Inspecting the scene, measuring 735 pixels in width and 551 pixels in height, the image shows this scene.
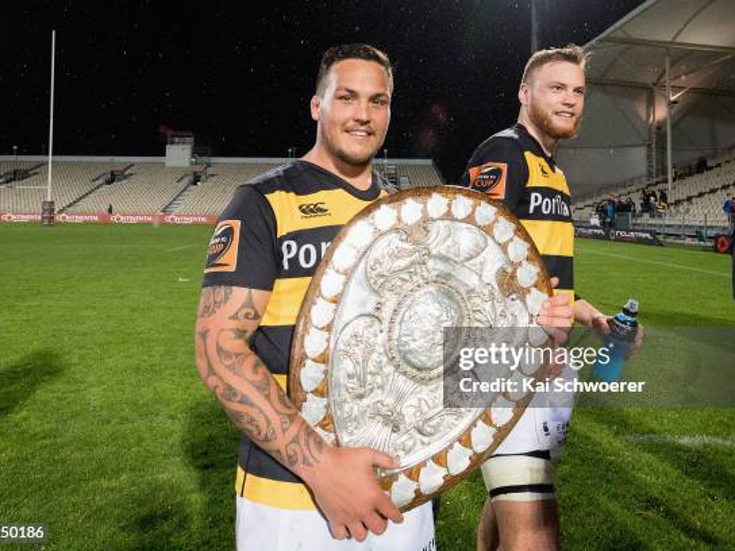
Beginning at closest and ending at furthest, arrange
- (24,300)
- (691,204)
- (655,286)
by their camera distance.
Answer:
(24,300)
(655,286)
(691,204)

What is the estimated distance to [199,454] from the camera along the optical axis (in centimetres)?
336

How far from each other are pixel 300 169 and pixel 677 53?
105ft

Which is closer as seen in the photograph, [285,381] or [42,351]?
[285,381]

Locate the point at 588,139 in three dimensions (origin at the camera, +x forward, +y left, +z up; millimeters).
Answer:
(35465, -14410, 8860)

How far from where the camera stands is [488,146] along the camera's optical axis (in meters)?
2.02

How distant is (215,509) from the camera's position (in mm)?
2713

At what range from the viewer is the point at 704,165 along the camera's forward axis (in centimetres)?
3150

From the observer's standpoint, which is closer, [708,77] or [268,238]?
[268,238]

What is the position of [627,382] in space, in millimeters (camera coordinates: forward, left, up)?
(5026, -2405, -993)

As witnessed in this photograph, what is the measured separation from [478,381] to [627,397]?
399 centimetres

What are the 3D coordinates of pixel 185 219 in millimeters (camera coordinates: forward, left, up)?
(37280, 12444, 3840)

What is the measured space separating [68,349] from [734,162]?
1332 inches

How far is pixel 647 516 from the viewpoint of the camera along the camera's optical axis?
272cm

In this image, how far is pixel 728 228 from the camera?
1767 centimetres

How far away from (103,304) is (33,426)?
15.1 feet

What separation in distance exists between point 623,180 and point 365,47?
38.4 m

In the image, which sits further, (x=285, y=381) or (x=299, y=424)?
(x=285, y=381)

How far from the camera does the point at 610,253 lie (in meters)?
17.1

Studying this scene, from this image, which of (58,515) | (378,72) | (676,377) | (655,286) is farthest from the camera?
(655,286)

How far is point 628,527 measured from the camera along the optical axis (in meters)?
2.63

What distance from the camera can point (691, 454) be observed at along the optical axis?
345cm

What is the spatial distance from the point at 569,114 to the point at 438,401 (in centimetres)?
140
